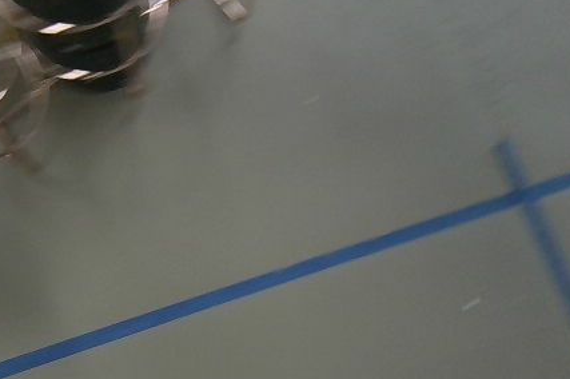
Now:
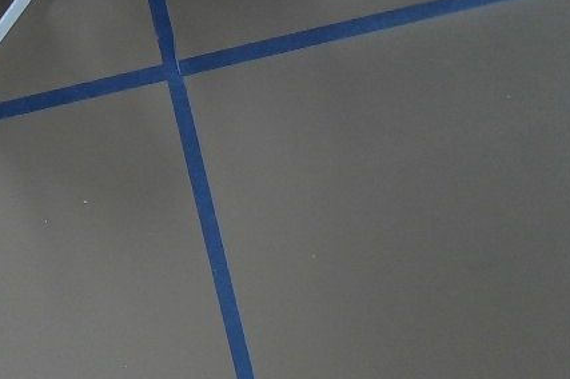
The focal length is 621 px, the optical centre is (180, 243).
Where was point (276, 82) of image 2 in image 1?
out of view
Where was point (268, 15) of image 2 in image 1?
[17, 332]
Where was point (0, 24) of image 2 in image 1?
out of view
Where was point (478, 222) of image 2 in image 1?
out of view
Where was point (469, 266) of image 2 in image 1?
out of view
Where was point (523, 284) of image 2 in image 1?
out of view
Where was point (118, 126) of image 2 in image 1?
out of view
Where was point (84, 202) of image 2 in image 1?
out of view
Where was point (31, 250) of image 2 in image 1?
out of view
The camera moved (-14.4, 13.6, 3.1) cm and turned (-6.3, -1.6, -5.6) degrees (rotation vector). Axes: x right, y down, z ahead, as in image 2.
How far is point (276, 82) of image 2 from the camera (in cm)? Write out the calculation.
Match in image 1: out of view, so can't triangulate
Depth by eye: about 36.1 cm
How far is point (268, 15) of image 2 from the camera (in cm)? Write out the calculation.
Match in image 1: (17, 332)
Lens distortion: small
Corrected for the turn = (17, 332) rotated by (6.3, 1.6, 5.6) degrees = (32, 248)
Shift in x = 32 - 268 = -236 px
Pixels from centre = 32 - 180 = -148 px
Depth = (focal length * move right - pixels from centre * move ahead) / shift = (621 * (-14.4) - (-148) * 3.1) / (-236) = (-8942.4 - (-458.8)) / (-236) = -8483.6 / (-236) = 35.9 cm
